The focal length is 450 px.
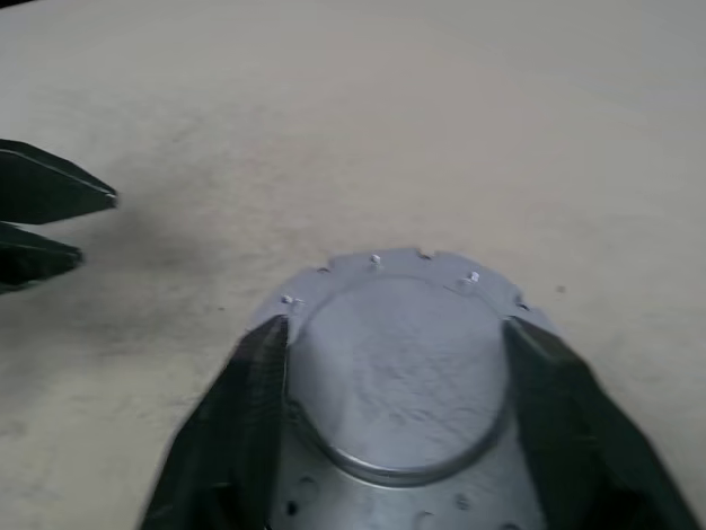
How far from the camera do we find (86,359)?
14.7 centimetres

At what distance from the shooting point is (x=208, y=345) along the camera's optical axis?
0.148 meters

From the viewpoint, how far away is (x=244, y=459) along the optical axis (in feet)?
0.215

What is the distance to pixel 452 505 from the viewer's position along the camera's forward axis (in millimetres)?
81

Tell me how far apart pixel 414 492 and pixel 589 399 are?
0.116 feet

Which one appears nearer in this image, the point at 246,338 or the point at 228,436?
the point at 228,436

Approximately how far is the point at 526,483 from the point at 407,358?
33 mm

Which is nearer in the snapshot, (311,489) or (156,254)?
(311,489)

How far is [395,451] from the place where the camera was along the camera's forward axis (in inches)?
3.43

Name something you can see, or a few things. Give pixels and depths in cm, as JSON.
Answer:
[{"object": "lid", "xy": [404, 369], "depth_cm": 9.9}]

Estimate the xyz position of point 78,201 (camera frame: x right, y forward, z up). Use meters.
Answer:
(-0.088, 0.142, 0.021)

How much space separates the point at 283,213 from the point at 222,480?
0.480 ft

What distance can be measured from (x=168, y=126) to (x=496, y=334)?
23.5cm

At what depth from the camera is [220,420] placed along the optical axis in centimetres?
7.1

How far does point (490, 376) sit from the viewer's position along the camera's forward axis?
0.096m

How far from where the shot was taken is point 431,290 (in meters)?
0.113

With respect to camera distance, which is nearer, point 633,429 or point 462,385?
point 633,429

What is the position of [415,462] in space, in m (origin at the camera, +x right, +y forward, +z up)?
(0.012, 0.085, -0.038)
